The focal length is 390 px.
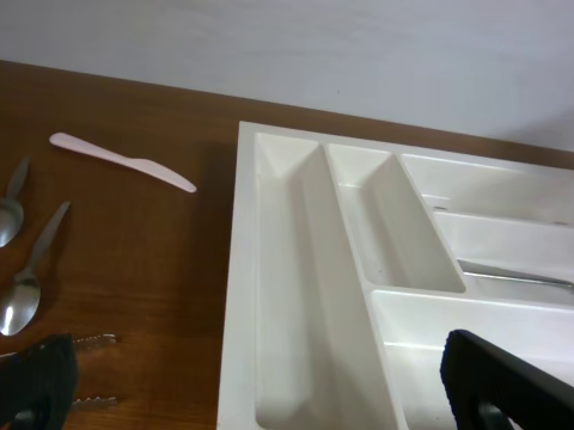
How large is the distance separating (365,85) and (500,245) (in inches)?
12.61

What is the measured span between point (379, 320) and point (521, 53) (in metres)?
0.52

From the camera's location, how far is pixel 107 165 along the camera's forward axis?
39.3 cm

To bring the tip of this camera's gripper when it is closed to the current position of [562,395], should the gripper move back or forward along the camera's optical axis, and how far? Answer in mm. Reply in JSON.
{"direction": "back", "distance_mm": 30}

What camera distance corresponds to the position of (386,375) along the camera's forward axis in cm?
21.4

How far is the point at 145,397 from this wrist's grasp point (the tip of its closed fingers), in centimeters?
17.2

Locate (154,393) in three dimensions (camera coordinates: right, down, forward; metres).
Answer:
(-0.080, 0.109, 0.230)

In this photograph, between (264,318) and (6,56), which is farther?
(6,56)

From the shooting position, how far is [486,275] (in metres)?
0.38

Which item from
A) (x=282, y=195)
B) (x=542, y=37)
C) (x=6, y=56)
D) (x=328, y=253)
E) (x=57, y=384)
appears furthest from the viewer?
(x=542, y=37)

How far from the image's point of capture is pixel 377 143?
1.454 feet

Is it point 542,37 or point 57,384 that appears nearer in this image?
point 57,384

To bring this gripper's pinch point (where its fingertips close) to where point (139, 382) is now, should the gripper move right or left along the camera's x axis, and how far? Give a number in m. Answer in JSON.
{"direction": "left", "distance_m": 0.084}

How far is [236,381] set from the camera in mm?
192

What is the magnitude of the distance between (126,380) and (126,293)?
6.9 centimetres

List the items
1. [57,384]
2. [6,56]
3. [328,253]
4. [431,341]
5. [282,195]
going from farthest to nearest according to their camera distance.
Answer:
[6,56] > [282,195] > [328,253] > [431,341] > [57,384]

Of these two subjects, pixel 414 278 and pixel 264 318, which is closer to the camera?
pixel 264 318

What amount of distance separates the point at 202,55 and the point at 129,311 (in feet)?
1.35

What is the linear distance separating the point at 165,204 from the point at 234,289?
16.4cm

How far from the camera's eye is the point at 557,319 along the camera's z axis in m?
0.29

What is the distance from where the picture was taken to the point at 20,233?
302 millimetres

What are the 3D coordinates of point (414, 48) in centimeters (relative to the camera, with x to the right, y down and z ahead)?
(18.3, -24.1, 57.0)

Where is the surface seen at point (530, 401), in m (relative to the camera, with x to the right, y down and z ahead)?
(0.041, 0.032, 0.068)

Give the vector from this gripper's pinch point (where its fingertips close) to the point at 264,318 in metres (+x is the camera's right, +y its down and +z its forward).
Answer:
(-0.010, 0.044, 0.198)

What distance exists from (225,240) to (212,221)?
0.03m

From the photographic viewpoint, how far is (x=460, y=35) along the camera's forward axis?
1.851 feet

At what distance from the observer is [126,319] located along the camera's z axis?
264 millimetres
